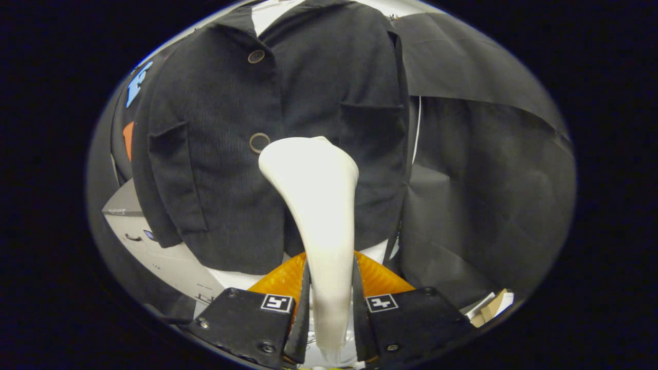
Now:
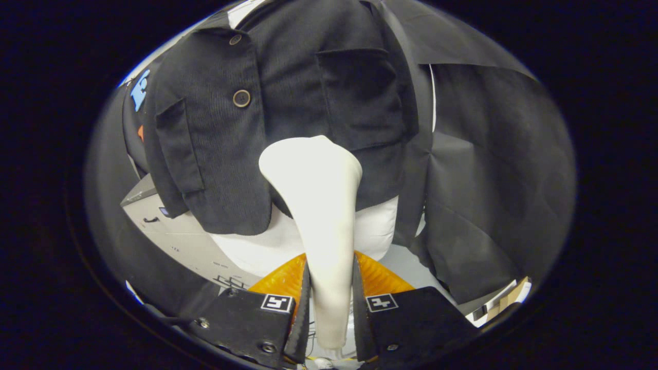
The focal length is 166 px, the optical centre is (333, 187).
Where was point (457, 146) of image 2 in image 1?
[434, 179]
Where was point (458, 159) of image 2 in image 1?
[434, 190]
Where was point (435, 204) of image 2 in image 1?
[409, 231]
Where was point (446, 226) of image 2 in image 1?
[420, 251]
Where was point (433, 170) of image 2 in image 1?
[408, 200]
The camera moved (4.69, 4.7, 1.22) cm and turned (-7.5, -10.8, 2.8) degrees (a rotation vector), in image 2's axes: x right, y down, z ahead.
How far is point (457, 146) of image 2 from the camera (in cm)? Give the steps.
Same point in image 1: (434, 179)
Lens distortion: too large to triangulate
Estimated depth ~ 51.5 cm
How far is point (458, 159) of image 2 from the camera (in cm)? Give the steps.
Same point in image 1: (434, 190)
Lens distortion: too large to triangulate
Estimated depth ~ 53.2 cm
